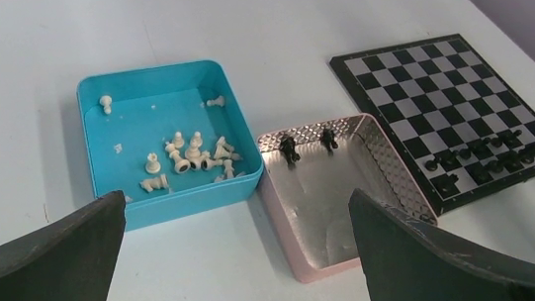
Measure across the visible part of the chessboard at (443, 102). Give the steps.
Actual span ≈ 27.8 cm
Edge pixels: (401, 45), (505, 187)
Span in the image = √((505 - 401)² + (187 - 45)²) = 176 px
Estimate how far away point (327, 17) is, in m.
0.69
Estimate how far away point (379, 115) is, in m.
0.55
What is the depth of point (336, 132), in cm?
52.5
